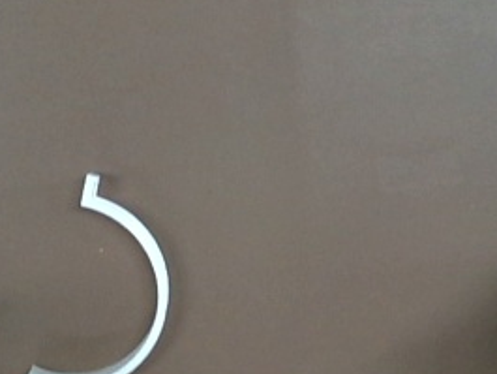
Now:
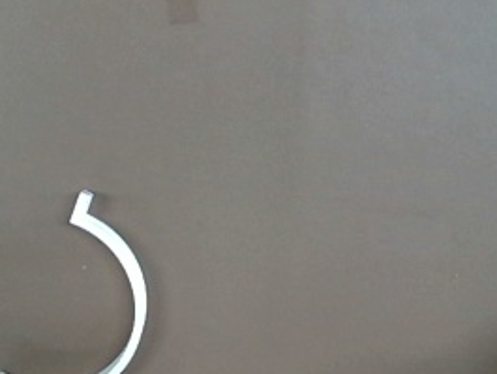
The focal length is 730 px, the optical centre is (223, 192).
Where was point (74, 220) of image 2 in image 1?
[84, 204]
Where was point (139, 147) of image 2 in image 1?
[139, 122]
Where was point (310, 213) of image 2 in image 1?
[316, 164]
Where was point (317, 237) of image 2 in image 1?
[327, 187]
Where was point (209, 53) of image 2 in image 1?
[194, 20]
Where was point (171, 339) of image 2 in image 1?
[197, 309]
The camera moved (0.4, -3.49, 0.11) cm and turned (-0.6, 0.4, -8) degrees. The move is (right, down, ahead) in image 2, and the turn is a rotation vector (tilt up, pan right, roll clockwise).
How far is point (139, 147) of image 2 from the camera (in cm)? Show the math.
Match in image 1: (139, 122)
Lens distortion: small
With the camera's turn undone = (139, 122) rotated by (0.6, -0.4, 8) degrees = (145, 103)
Shift in y = 103 − 147 = -44 px
Pixels from centre = 103 − 192 = -89 px
Depth = (focal length × move down − pixels from centre × move ahead) / shift = (730 × (-3.49) − (-89) × 0.11) / (-44) = (-2547.7 − (-9.79)) / (-44) = -2537.91 / (-44) = 57.7 cm
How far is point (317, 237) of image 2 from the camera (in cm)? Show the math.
Match in image 1: (327, 187)
Lens distortion: small
With the camera's turn undone = (327, 187) rotated by (0.6, -0.4, 8) degrees = (322, 194)
Shift in y = 194 − 237 = -43 px
Pixels from centre = 194 − 192 = 2 px
Depth = (focal length × move down − pixels from centre × move ahead) / shift = (730 × (-3.49) − 2 × 0.11) / (-43) = (-2547.7 − 0.22) / (-43) = -2547.92 / (-43) = 59.3 cm
